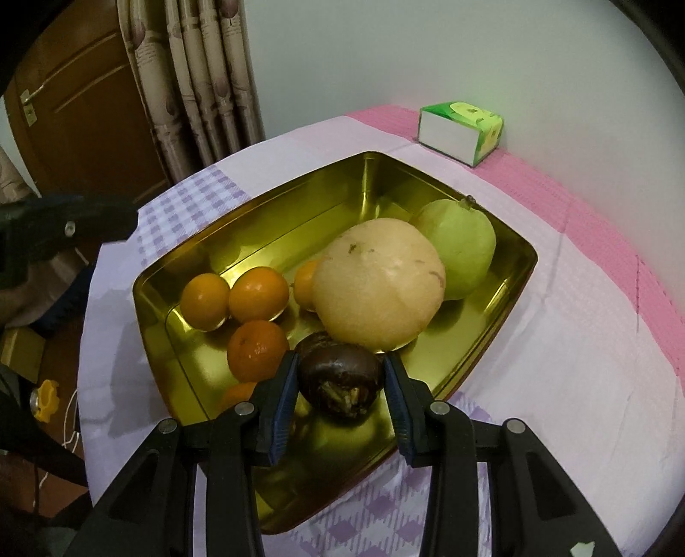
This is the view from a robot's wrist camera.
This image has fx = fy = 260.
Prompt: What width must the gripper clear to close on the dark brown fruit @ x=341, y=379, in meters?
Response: roughly 0.034 meters

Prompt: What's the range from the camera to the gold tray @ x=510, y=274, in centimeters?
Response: roughly 17.9 centimeters

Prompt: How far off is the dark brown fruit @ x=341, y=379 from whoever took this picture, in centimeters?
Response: roughly 9.4 centimeters

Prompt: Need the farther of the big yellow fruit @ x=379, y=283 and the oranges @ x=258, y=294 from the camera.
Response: the oranges

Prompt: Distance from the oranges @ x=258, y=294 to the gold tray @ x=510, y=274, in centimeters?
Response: roughly 18.7 centimeters

